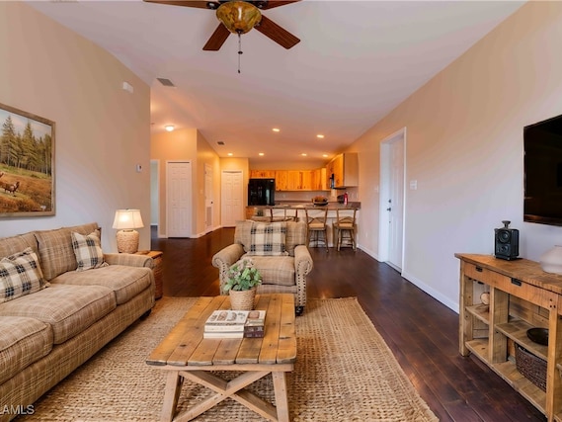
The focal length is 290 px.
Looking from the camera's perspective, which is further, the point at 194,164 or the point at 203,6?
the point at 194,164

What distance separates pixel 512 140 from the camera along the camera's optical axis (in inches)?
84.3

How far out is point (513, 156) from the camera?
2134 mm

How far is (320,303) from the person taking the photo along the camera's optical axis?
119 inches

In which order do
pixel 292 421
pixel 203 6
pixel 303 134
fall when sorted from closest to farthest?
1. pixel 292 421
2. pixel 203 6
3. pixel 303 134

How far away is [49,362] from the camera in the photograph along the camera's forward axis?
1566 millimetres

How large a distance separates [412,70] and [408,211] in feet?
5.70

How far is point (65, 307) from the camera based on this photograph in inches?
67.6

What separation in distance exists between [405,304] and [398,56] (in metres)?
2.52

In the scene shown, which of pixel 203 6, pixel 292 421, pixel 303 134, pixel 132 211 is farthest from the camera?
pixel 303 134

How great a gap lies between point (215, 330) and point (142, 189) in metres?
3.34

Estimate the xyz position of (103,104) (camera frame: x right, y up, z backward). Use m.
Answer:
(-2.01, 1.21, -3.29)

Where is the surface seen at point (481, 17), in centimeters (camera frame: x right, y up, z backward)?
(154, 149, -222)

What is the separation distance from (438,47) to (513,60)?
708 millimetres

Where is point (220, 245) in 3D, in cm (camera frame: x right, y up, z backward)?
(-135, -78, -649)

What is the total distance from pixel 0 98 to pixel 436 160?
3961 mm

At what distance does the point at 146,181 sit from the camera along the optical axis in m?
4.36

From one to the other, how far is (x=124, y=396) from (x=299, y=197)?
9.53 m

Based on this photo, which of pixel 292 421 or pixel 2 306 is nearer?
pixel 292 421

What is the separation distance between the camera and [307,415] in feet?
4.82

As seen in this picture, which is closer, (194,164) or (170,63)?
(170,63)

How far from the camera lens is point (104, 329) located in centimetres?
201

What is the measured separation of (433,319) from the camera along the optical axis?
2.64 m
